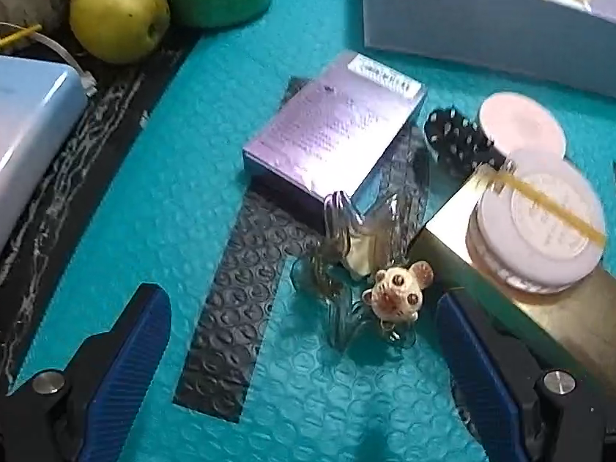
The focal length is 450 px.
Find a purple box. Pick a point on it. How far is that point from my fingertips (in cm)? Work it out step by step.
Where the fingertips would meet: pixel (298, 290), depth ~ 13.1 cm
Purple box: pixel (323, 144), depth ~ 19.4 cm
Ahead = object depth - fingertip depth = 19.4 - 13.1 = 6.3 cm
Right of the fingertips ~ 1.1 cm
Down from the fingertips ~ -4.7 cm
Distance = sqrt(ahead**2 + right**2 + down**2) = sqrt(6.3**2 + 1.1**2 + (-4.7)**2) = 7.9 cm
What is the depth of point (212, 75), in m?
0.24
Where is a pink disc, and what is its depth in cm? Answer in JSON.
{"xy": [514, 121], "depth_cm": 20.5}
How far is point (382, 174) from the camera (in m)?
0.21
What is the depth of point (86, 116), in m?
0.22
